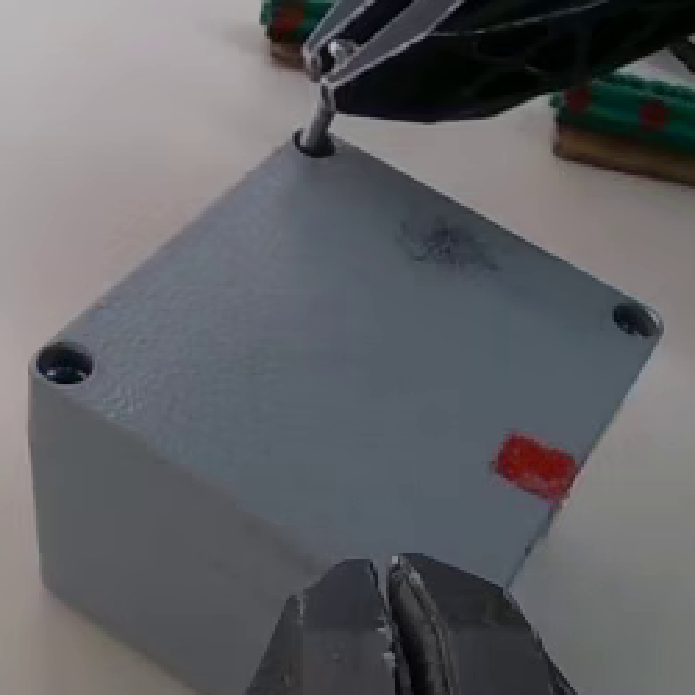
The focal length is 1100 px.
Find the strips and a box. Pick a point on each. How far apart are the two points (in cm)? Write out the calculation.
Strips: at (660, 120), depth: about 28.5 cm
Box: at (326, 415), depth: about 15.6 cm
Gap in the image plane: about 12.8 cm
Depth gap = 28.5 - 15.6 = 12.9 cm
Distance = sqrt(gap in the image plane^2 + depth gap^2) = sqrt(12.8^2 + 12.9^2) = 18.2 cm
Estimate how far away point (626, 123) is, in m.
0.285
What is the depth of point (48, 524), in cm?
17.5
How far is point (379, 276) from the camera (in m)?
0.173
